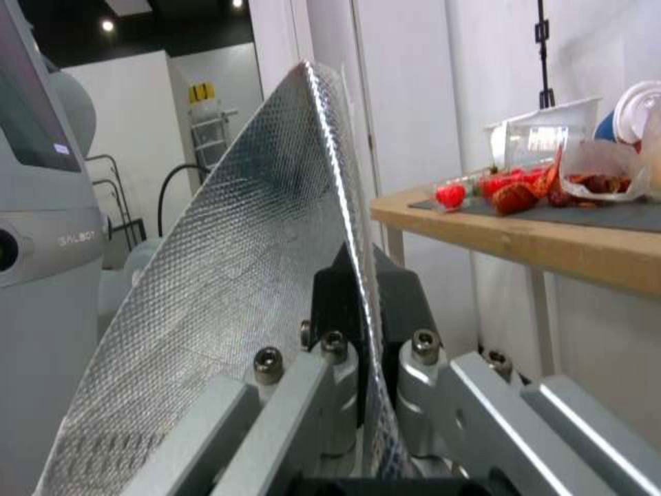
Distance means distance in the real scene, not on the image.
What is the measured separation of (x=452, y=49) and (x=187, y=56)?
5.565 meters

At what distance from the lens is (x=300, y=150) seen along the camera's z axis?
15.5 cm

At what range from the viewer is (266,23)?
158.2cm

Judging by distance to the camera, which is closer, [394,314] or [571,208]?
[394,314]

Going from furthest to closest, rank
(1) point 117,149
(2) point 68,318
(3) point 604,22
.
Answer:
(1) point 117,149 > (3) point 604,22 > (2) point 68,318

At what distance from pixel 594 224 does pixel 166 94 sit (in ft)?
12.603

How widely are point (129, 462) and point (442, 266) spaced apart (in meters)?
1.491

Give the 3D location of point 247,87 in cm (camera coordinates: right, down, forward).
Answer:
(-148.7, -210.5, 577.9)

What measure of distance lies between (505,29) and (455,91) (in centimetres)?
33.6

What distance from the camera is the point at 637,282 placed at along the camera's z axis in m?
0.217

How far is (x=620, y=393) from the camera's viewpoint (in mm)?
963

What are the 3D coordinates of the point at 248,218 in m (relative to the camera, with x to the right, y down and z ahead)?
(-0.042, -0.011, 0.166)

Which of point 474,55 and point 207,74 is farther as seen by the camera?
point 207,74

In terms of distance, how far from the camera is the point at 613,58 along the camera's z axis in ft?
2.694

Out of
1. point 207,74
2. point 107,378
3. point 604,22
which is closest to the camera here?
point 107,378

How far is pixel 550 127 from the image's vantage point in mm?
644

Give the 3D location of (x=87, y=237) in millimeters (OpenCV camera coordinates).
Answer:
(-224, -8, 301)

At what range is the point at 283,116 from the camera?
0.149 meters

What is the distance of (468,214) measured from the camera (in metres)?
0.459

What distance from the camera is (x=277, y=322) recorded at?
172 mm

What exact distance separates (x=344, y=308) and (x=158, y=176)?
12.629 ft

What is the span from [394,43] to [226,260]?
1401mm

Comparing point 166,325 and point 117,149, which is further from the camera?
point 117,149
